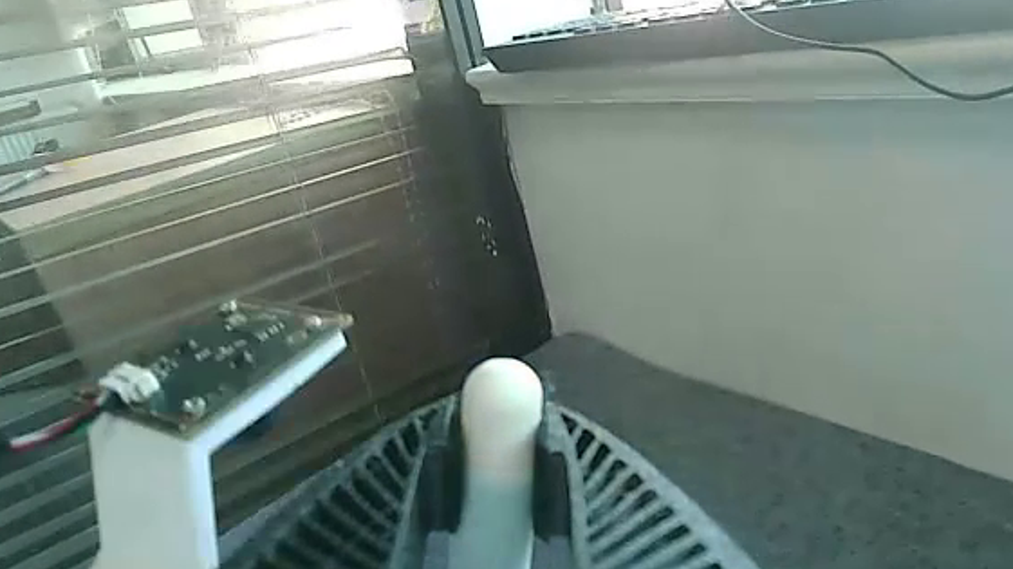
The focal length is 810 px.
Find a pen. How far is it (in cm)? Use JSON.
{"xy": [490, 539], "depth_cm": 12.3}
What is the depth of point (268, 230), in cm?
69.2
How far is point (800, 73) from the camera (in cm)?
48.7
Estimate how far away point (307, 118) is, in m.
0.70
